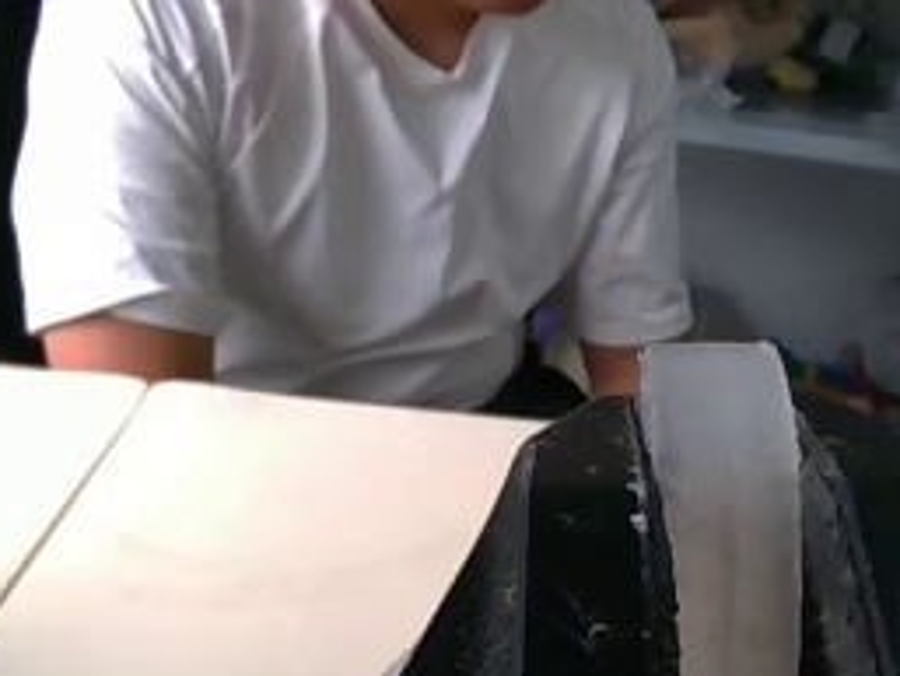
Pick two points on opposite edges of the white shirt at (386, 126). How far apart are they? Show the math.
Real size ≈ 44.9 cm
Edge pixels: (28, 90), (673, 155)
Apparent size = √((673 − 28)² + (155 − 90)²) = 648 px
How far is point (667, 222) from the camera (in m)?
1.055
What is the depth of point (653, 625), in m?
0.070
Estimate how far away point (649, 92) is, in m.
1.003
